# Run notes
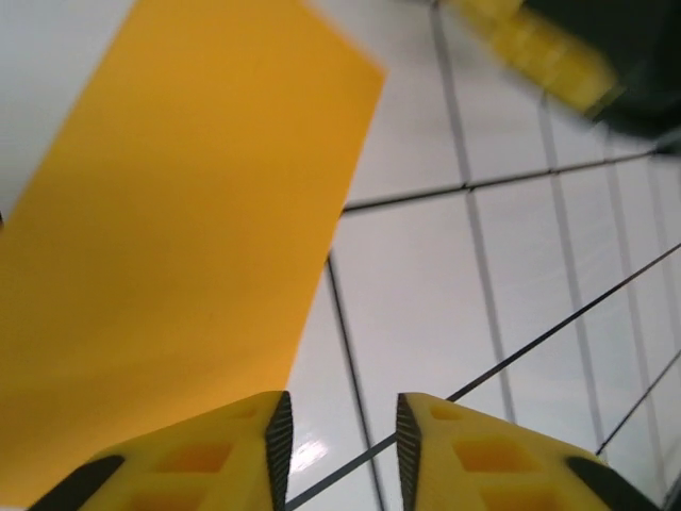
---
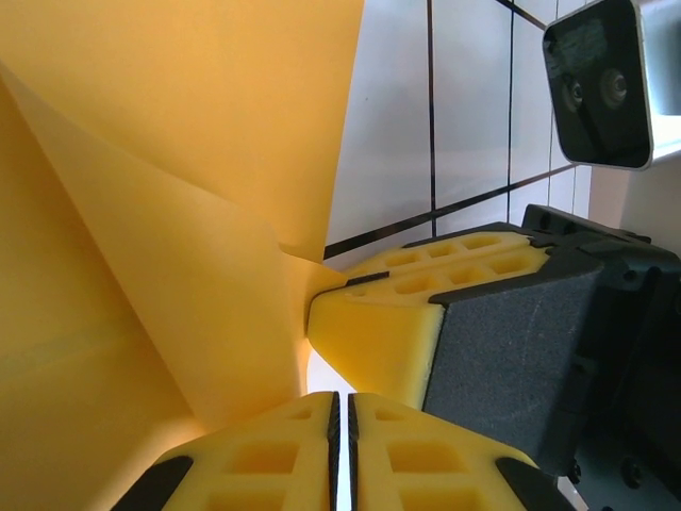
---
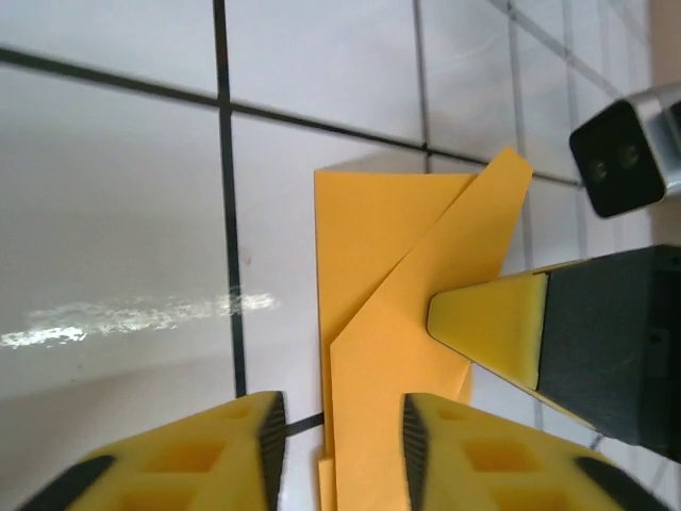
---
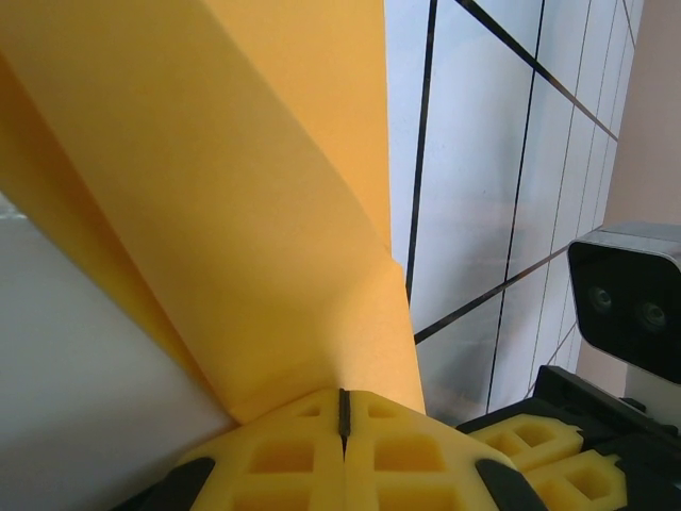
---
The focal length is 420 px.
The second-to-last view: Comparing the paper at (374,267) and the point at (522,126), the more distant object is the point at (522,126).
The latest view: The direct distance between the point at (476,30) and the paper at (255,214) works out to 10 cm.
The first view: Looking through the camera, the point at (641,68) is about 10 cm away.
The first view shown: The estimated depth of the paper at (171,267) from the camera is 13 cm.
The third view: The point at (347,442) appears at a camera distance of 14 cm.
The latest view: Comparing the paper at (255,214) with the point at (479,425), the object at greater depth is the point at (479,425).
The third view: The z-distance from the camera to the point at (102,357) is 10 cm.
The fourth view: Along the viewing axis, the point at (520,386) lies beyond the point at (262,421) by 20 cm.
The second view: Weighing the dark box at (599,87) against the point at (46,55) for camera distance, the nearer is the point at (46,55).
